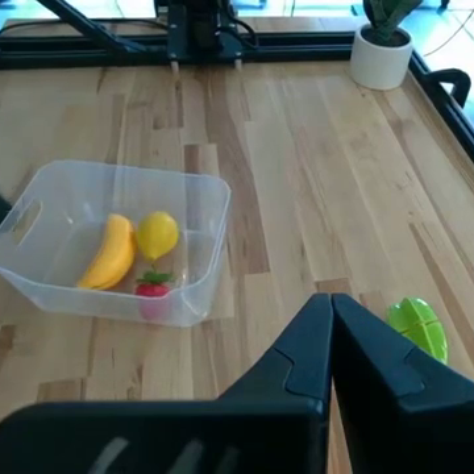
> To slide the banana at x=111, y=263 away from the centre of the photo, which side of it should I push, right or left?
Right
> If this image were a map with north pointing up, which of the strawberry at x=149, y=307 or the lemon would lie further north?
The lemon
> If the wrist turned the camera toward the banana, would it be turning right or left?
Left
